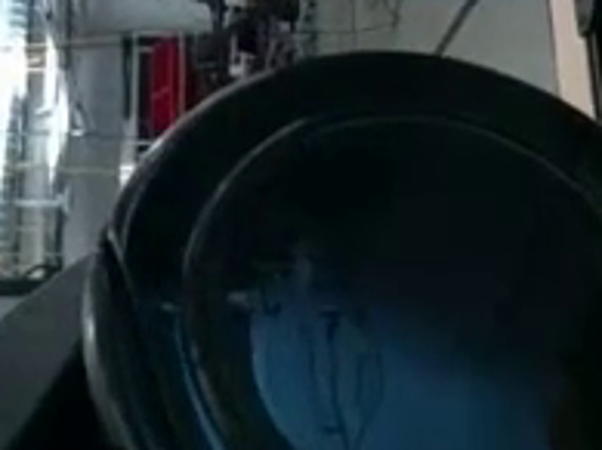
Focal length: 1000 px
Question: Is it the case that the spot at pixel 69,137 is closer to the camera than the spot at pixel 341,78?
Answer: No

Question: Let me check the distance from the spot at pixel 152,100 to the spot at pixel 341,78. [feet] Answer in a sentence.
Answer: I get 15.3 feet.

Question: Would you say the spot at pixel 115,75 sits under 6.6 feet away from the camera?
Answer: No

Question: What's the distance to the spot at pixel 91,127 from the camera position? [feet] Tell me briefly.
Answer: 15.1 feet or so.

